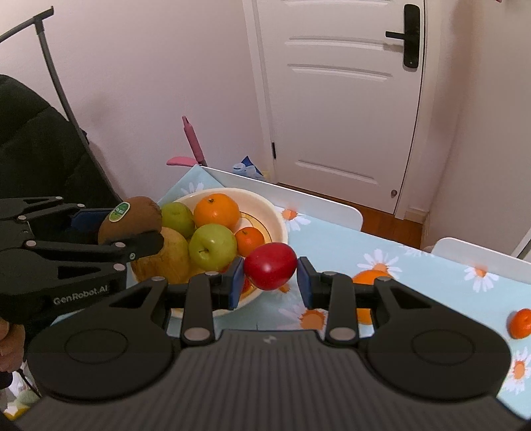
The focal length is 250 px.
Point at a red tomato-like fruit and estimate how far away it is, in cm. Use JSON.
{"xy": [269, 265], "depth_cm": 13.3}
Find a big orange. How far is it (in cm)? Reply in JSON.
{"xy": [364, 277], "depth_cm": 22.5}
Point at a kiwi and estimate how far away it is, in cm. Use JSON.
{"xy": [142, 216], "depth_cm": 17.4}
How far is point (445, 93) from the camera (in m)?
0.759
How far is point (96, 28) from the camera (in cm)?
45.8
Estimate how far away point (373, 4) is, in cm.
67.9
